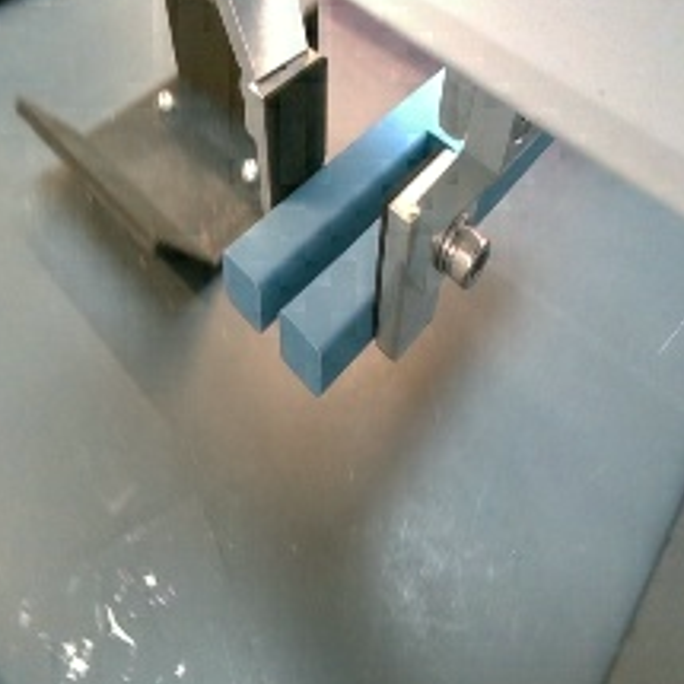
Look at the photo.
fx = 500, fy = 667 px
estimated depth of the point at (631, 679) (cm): 15.8
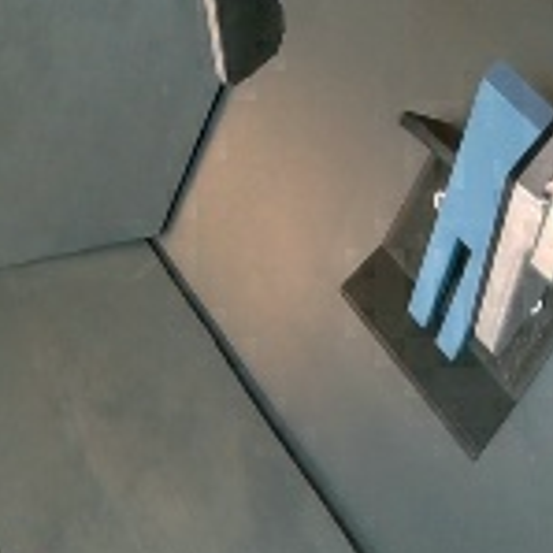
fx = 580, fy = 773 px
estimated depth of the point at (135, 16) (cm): 45.1
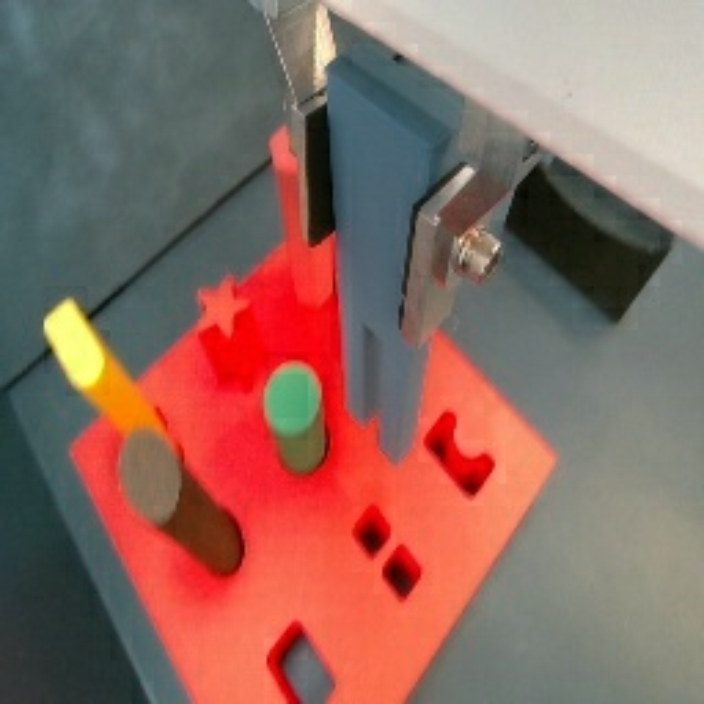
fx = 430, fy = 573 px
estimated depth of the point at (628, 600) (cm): 29.0
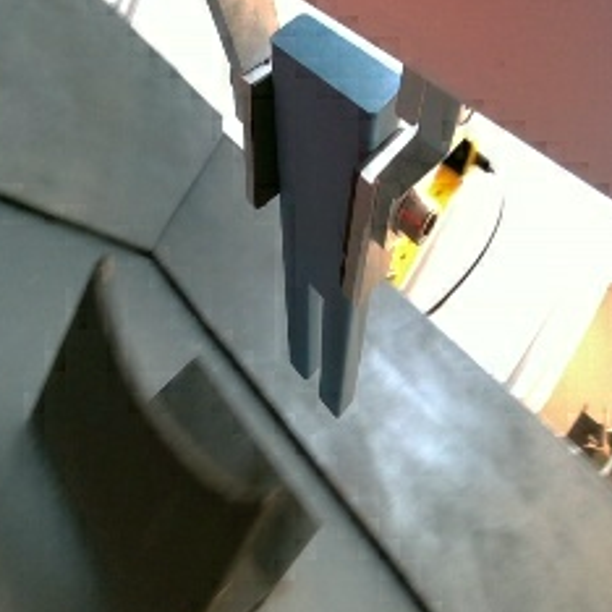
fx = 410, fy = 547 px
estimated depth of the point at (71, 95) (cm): 39.9
